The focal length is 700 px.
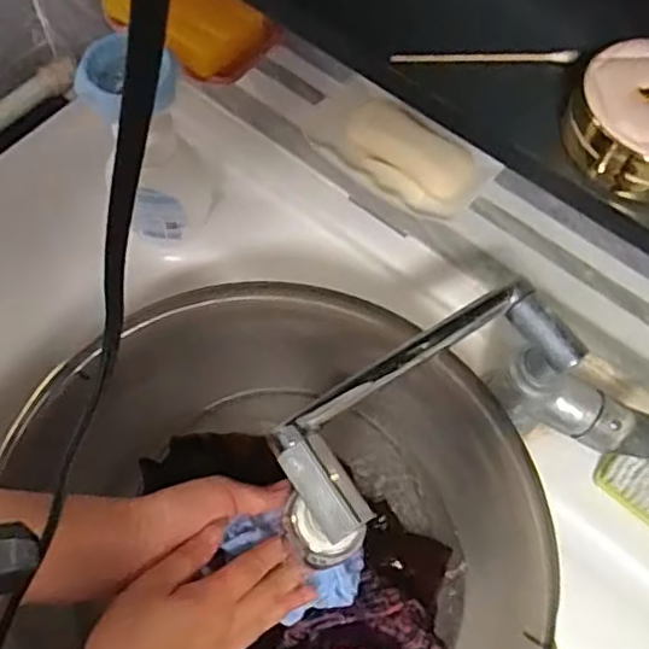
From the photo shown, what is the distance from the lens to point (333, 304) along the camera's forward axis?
488 mm

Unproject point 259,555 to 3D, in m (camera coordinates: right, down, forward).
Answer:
(-0.041, 0.147, 0.444)

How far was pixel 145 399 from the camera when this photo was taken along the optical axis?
1.907 ft

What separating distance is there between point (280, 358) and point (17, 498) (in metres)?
0.237

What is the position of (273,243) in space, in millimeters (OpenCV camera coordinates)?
(-48, -76, 648)

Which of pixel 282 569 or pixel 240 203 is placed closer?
pixel 282 569

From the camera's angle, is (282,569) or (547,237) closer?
(282,569)

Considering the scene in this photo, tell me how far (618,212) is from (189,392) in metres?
0.386

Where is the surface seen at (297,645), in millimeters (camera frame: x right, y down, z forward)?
(-20, 236, 510)

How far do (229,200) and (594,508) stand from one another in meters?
0.427

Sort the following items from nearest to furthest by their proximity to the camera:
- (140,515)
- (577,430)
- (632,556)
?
(140,515), (577,430), (632,556)

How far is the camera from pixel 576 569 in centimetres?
61.2

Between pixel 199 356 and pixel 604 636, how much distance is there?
0.421 m

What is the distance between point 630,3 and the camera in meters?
0.364

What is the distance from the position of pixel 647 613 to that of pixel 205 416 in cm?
41.0

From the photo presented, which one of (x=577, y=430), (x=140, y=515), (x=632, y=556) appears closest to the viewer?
(x=140, y=515)

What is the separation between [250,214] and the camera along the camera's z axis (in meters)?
0.655

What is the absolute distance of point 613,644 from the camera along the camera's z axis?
595 mm

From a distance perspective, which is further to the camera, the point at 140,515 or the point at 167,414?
the point at 167,414

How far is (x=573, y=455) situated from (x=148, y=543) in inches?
14.12

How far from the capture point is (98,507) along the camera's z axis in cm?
42.0

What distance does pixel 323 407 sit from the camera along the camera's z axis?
38.4 cm

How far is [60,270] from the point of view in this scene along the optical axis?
2.024 feet
